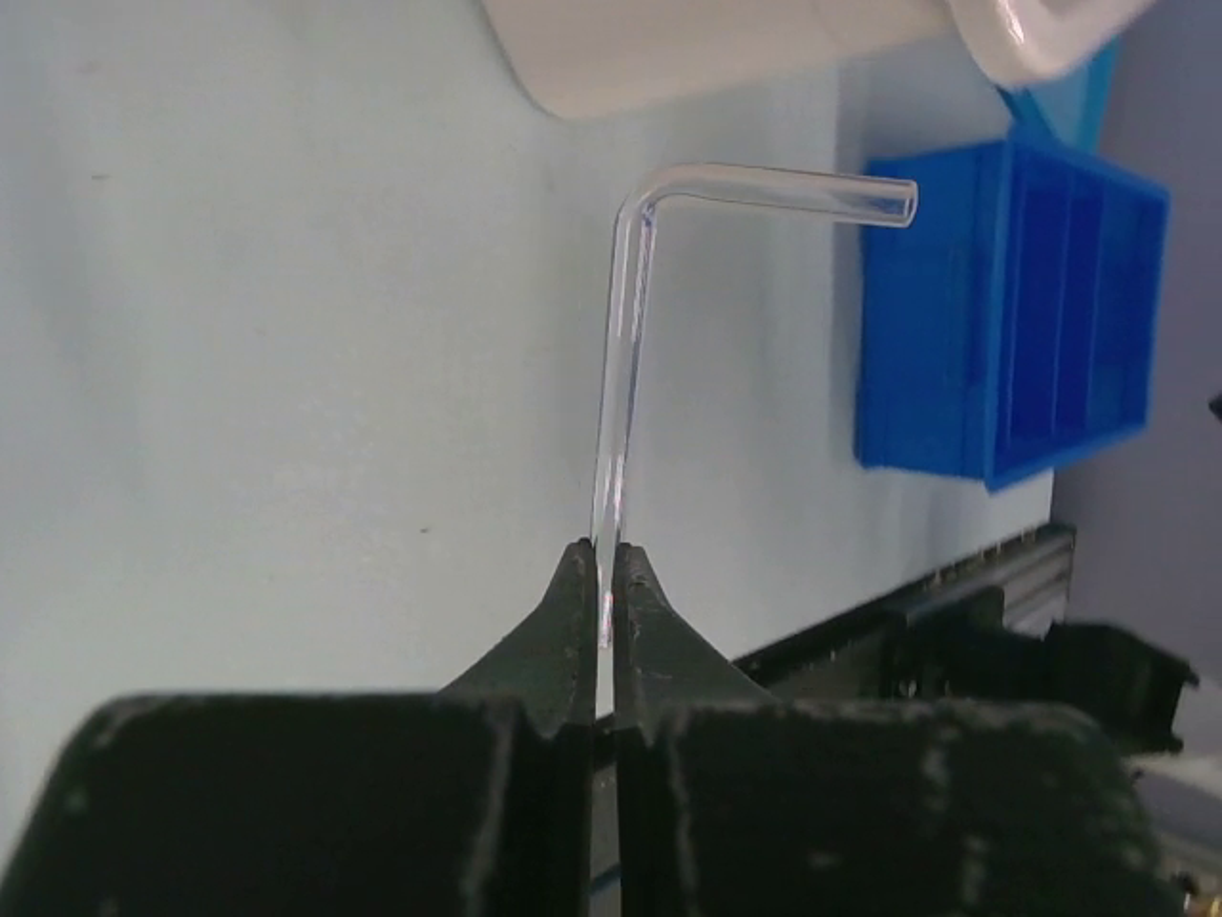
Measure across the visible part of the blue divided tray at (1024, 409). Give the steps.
Actual size: about 19.1 cm
Edges: (1000, 486), (1022, 134)
Size in pixels = sqrt((1022 - 1000)^2 + (486 - 134)^2) = 353 px
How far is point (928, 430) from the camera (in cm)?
43.5
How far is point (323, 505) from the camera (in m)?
0.25
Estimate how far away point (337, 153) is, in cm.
23.6
